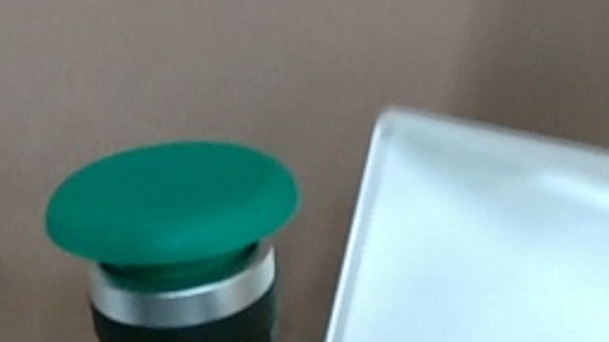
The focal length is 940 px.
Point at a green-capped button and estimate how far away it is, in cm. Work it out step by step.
Pixel: (184, 205)
Opposite edges: (46, 214), (292, 214)
Apparent size = 292 − 46 = 246 px
Real size ≈ 3.7 cm
Depth = focal length × real size / apparent size = 940 × 3.7 / 246 = 14.1 cm
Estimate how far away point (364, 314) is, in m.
0.266
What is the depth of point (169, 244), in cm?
13.1
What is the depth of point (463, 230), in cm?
25.3
